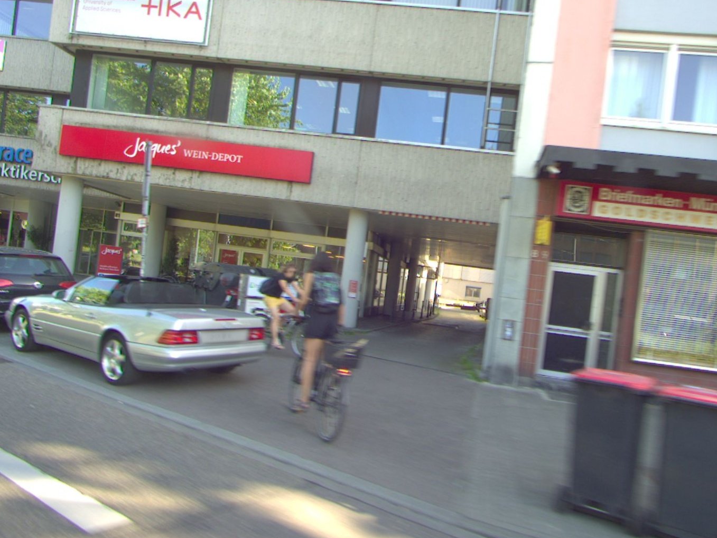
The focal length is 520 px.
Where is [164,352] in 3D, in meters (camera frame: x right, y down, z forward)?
(-2.26, 0.96, 6.41)

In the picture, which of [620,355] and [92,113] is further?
[92,113]

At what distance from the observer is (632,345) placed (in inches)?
337

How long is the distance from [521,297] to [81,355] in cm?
679

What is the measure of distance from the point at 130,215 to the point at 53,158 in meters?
6.19

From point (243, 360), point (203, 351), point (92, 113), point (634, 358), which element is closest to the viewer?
point (203, 351)

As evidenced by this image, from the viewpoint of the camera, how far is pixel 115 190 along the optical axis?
774 inches

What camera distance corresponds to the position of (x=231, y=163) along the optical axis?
53.3 ft

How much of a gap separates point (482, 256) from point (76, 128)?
17343 mm

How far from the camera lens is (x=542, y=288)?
890 cm

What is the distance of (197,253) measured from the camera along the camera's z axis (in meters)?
23.2

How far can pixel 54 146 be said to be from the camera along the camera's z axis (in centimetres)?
1756

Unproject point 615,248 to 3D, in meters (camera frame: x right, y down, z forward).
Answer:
(5.43, -0.43, 10.52)

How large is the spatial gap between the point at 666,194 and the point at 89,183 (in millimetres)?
17510

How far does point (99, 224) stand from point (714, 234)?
33271 millimetres

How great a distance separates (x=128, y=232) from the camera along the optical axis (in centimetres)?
2371

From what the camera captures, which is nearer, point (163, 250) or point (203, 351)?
point (203, 351)

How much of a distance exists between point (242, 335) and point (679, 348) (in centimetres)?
748

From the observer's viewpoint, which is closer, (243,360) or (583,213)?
(243,360)

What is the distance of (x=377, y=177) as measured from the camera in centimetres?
1551

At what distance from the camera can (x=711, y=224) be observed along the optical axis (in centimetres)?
817

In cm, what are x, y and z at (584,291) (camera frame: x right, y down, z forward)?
(425, 40, 940)

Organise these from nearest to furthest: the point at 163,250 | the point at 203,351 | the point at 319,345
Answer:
the point at 319,345 < the point at 203,351 < the point at 163,250
